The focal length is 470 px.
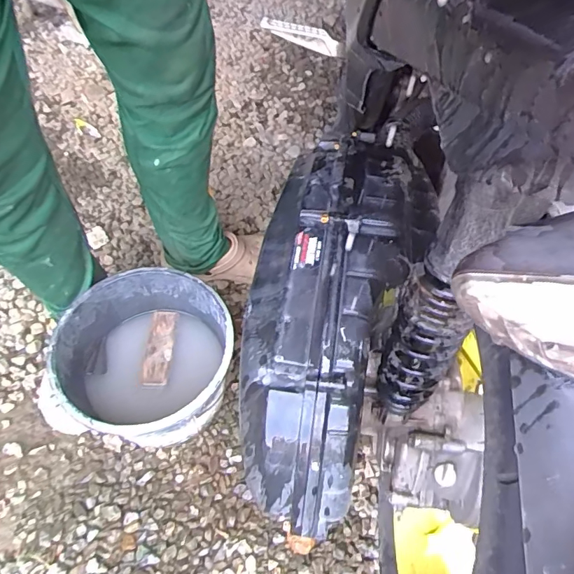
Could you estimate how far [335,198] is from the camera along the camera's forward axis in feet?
1.438

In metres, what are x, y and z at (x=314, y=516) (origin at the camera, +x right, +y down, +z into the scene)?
(0.022, 0.186, 0.383)

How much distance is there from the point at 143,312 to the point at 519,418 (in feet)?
2.426

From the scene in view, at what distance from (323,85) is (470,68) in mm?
1276

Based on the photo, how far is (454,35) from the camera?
241 millimetres

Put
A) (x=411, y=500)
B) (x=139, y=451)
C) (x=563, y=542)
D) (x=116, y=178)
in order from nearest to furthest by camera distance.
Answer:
(x=563, y=542) → (x=411, y=500) → (x=139, y=451) → (x=116, y=178)

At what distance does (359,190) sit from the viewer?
452 mm

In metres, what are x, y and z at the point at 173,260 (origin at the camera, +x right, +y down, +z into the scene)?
(-0.233, -0.054, 0.977)

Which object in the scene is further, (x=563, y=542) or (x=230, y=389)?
(x=230, y=389)

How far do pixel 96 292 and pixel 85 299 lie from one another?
2.2 centimetres

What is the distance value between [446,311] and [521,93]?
164mm

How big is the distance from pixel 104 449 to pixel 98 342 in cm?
20.1

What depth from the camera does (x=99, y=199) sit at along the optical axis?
114.6cm

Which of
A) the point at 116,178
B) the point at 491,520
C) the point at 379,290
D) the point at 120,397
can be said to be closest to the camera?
the point at 491,520

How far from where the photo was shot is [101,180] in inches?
46.51

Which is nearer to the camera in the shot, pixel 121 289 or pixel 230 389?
pixel 121 289

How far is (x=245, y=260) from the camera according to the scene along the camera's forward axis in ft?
3.244

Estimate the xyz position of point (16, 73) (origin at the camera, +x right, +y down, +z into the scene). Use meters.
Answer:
(-0.300, -0.236, 0.524)

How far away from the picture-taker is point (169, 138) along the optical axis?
70.5cm

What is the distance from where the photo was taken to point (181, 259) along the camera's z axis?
0.968 meters

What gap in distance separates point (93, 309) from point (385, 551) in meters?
0.572

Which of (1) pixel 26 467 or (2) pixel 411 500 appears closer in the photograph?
(2) pixel 411 500

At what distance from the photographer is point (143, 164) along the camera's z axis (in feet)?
2.473
